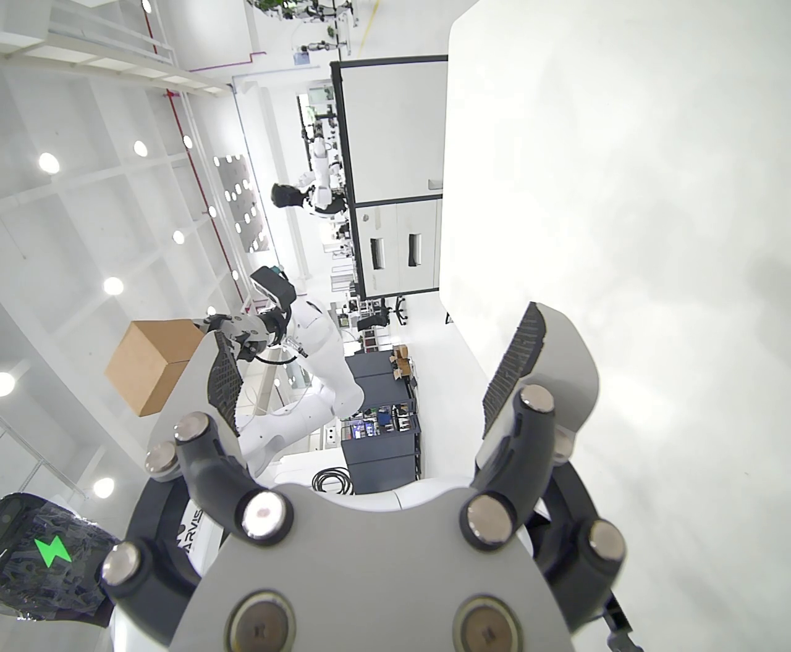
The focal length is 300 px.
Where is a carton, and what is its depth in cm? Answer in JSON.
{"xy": [155, 364], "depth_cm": 32.6}
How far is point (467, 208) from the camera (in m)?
0.562
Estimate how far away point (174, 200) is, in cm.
466.5
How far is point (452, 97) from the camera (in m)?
0.552
